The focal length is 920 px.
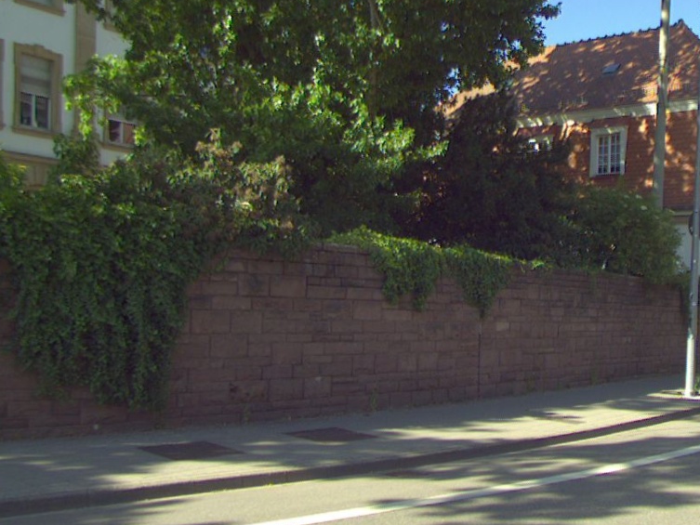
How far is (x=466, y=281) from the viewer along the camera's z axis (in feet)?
50.9

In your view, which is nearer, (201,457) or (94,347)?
(201,457)

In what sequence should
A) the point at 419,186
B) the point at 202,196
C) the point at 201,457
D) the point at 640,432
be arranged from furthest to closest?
the point at 419,186, the point at 640,432, the point at 202,196, the point at 201,457

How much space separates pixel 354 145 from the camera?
16760mm

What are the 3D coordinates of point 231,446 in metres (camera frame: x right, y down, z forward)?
(-1.31, 1.98, 10.30)

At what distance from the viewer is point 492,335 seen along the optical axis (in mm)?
16145

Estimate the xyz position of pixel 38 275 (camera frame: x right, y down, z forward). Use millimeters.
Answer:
(-3370, 148, 10360)

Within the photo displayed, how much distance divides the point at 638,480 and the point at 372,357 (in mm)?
5558

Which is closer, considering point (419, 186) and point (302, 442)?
point (302, 442)

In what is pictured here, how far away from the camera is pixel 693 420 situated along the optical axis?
1424 cm

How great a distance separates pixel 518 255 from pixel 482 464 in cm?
1009

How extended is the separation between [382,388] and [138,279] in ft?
14.9

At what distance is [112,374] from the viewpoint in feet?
35.5

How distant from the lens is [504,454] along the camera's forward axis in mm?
10829

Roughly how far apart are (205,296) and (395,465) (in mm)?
3350

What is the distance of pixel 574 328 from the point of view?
733 inches

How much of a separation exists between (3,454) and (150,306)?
2.37 meters

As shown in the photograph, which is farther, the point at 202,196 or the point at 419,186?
the point at 419,186

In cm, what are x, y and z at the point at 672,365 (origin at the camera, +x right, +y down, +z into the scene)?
(816, 249, 2267)

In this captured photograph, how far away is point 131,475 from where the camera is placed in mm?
8658

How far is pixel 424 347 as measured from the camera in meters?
14.7

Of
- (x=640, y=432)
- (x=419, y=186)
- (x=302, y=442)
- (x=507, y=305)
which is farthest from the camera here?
(x=419, y=186)

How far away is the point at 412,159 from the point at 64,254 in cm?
906
